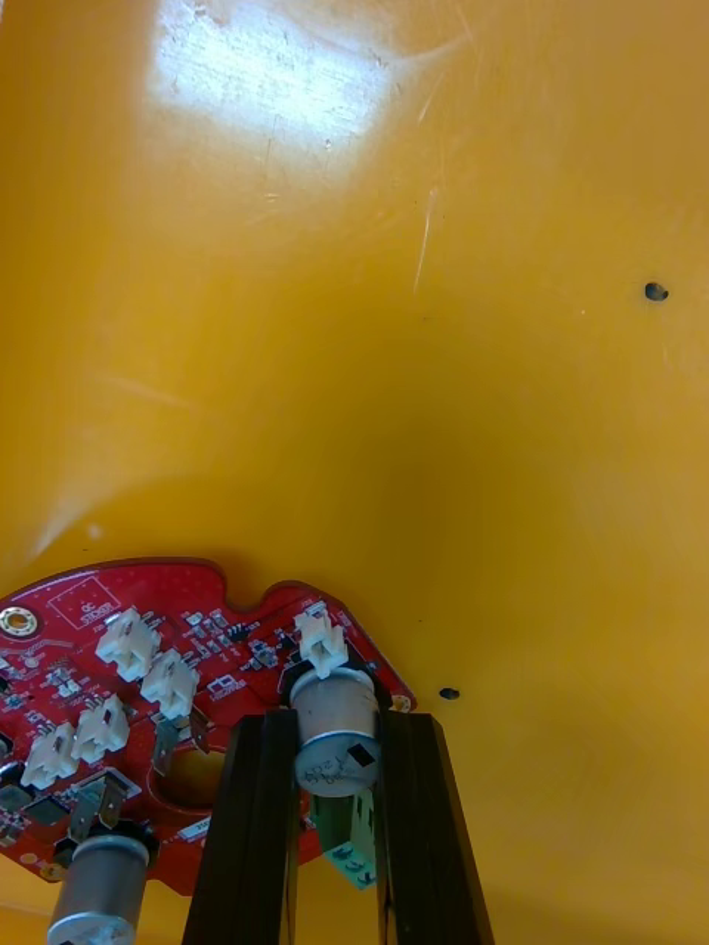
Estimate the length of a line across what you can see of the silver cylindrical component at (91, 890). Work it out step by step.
Real size ≈ 1.5 cm
Endpoints: (64, 885), (141, 901)
Size in the image = √((141 − 64)² + (901 − 885)²) = 79 px
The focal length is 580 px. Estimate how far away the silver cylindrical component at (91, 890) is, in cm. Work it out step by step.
Depth = focal length × real size / size in the image = 580 × 1.5 / 79 = 11.0 cm
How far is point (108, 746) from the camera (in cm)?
10.1
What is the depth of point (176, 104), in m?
0.086
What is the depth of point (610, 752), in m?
0.126
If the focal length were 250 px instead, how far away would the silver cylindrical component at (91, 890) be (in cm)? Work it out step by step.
Depth = focal length × real size / size in the image = 250 × 1.5 / 79 = 4.7 cm
